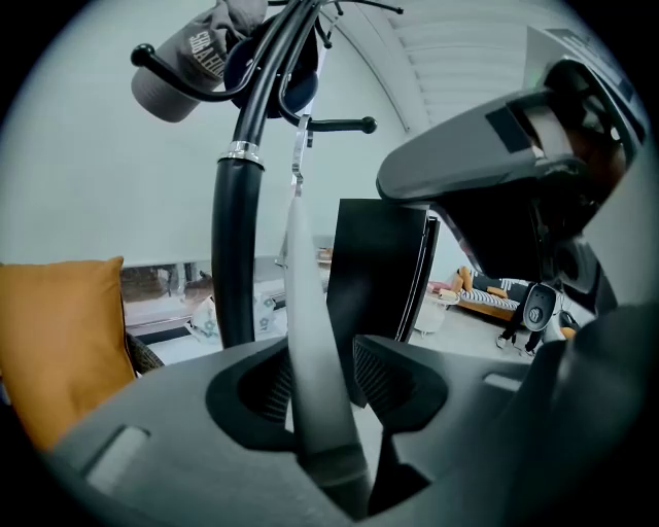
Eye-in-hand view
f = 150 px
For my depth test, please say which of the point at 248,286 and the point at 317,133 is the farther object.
The point at 317,133.
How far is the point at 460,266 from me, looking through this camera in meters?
2.217 metres.
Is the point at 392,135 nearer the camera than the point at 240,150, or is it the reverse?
The point at 240,150.
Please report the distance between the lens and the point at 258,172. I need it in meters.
0.142 metres.
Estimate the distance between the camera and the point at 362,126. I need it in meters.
0.149 metres.
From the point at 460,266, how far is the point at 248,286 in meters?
3.113 metres.
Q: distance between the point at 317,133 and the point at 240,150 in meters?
0.844 metres.
